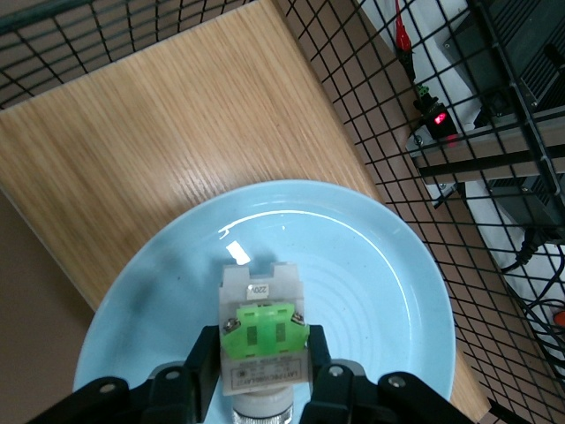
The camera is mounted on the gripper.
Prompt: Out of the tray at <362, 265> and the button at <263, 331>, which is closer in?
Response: the button

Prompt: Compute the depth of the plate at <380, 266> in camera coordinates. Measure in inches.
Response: It's 7.4 inches away.

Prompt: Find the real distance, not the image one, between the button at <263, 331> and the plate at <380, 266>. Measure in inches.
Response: It's about 3.1 inches.

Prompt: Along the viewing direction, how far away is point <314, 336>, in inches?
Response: Somewhere near 5.8 inches.

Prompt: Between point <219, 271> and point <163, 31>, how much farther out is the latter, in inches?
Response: Roughly 5.5 inches.

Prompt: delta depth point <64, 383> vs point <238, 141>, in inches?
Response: Estimated 4.6 inches.

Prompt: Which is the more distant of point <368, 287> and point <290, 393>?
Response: Point <368, 287>.

